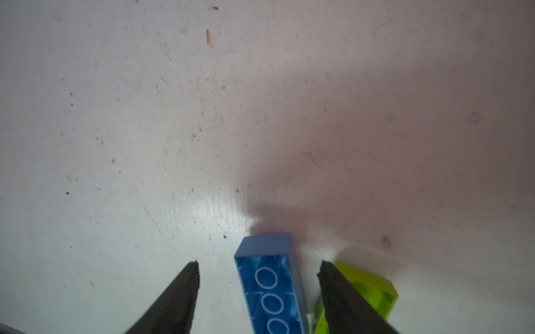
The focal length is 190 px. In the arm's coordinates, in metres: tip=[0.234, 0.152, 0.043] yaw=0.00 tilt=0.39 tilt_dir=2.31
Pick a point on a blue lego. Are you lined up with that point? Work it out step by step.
Blue lego: at (264, 256)
Spot straight below the gripper: (260, 256)
Gap right in the image ≈ 0.002 m
Gap up in the image ≈ -0.001 m
Image right, in the arm's axes = (cos(yaw), sin(yaw)) = (cos(0.00), sin(0.00)) = (1.000, 0.000)
Image up, in the arm's axes = (-sin(yaw), cos(yaw)) = (0.000, 1.000)
Move = gap right × image right + gap up × image up = 0.002 × (1.000, 0.000) + (-0.001) × (0.000, 1.000) = (0.002, -0.001) m
New position = tip + move = (0.234, 0.152) + (0.002, -0.001) = (0.236, 0.151) m
Distance to move = √(0.002² + (-0.001)²) = 0.002 m
Lined up (within 0.02 m)? 0.002 < 0.02, so yes
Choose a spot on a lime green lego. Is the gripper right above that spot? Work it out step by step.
Lime green lego: at (374, 287)
Spot straight below the gripper: (260, 256)
Gap right in the image ≈ 0.061 m
Gap up in the image ≈ -0.012 m
Image right, in the arm's axes = (cos(yaw), sin(yaw)) = (cos(0.00), sin(0.00)) = (1.000, 0.000)
Image up, in the arm's axes = (-sin(yaw), cos(yaw)) = (0.000, 1.000)
Move = gap right × image right + gap up × image up = 0.061 × (1.000, 0.000) + (-0.012) × (0.000, 1.000) = (0.061, -0.012) m
New position = tip + move = (0.234, 0.152) + (0.061, -0.012) = (0.295, 0.140) m
Distance to move = √(0.061² + (-0.012)²) = 0.062 m
Lined up (within 0.02 m)? 0.062 ≥ 0.02, so no
